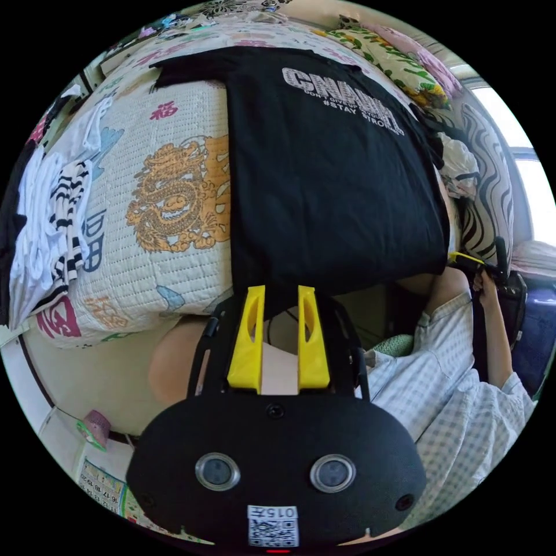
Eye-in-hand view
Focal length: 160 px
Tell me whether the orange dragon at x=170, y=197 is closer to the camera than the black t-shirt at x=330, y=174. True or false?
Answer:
True.
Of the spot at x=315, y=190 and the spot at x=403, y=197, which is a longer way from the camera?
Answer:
The spot at x=403, y=197.
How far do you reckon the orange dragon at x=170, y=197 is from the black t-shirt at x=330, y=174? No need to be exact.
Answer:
~26 centimeters.
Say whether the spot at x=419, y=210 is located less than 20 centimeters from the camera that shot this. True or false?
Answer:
False.
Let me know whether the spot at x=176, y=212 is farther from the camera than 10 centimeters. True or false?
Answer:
True.
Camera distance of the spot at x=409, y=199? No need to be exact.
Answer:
~31 centimeters.
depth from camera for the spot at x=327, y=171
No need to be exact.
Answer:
~23 centimeters.
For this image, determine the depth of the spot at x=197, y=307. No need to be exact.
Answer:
~22 centimeters.
